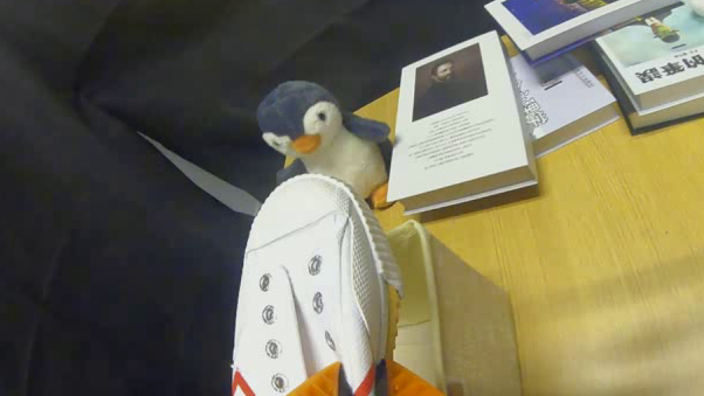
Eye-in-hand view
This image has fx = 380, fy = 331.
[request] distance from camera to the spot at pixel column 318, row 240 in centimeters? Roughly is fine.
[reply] about 16 cm
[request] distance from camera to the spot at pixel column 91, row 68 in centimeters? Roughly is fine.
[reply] about 73 cm
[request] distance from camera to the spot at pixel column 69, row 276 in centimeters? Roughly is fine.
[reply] about 66 cm
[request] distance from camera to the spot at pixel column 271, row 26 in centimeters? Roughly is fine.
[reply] about 68 cm
